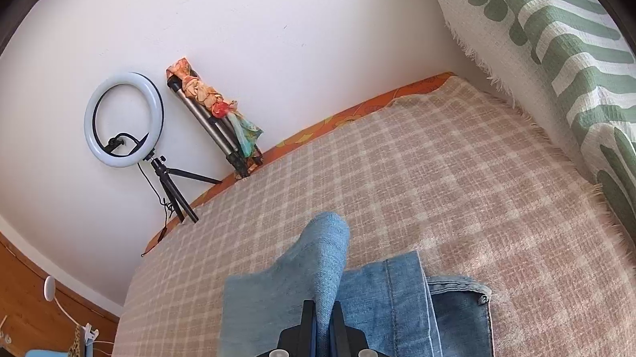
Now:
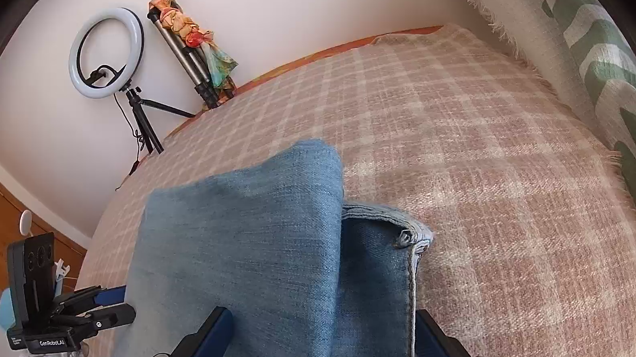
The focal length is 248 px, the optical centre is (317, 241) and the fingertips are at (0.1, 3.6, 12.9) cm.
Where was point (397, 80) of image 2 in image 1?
[427, 152]
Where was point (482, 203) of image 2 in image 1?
[510, 257]
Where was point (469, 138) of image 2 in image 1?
[494, 206]
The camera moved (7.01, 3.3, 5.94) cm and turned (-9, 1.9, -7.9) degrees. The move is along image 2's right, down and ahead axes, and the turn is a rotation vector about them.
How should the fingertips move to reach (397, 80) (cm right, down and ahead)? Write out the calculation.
In image 1: (427, 152)
Lens distortion: too large to triangulate
Depth ~ 22.2 cm
Right of the camera ~ 8.9 cm
Down from the camera ~ -17.9 cm
From the fingertips = (right, down, depth) - fingertips = (8.9, -17.9, 22.2) - (0.1, 3.6, 12.9) = (8.8, -21.5, 9.3) cm
Would closing now pinch that exact spot? no
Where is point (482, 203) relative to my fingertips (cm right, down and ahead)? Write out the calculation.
In image 1: (510, 257)
Lens distortion: too large to triangulate
Depth ~ 12.2 cm
Right of the camera ~ 9.8 cm
Down from the camera ~ -2.3 cm
From the fingertips = (right, down, depth) - fingertips = (9.8, -2.3, 12.2) - (0.1, 3.6, 12.9) = (9.7, -5.9, -0.7) cm
Would closing now pinch that exact spot? no
